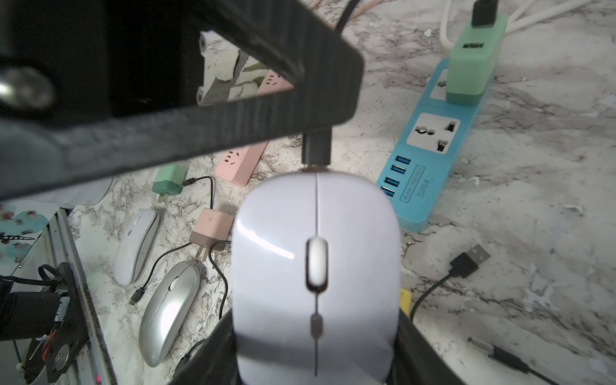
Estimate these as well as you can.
1. In the camera's view, should the gripper head right or left to get from the pink power strip to the black plug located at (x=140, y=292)?
left
2. With a dark bar growing down from the image's top, would the white mouse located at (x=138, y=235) stay uncovered longer than the pink power strip?
yes
3. To guard the pink power strip against a sideways collision with the black plug, on which side of the pink power strip should a bumper go, left or right?
left
4. Turn the image upside down: which of the pink power strip or the white mouse would now appear higher?
the white mouse
5. Would cropping away the left half of the photo leave the white mouse in it?
no
6. If every pixel's x were replaced by width minus x, which side would the white mouse land on, right or left?
right
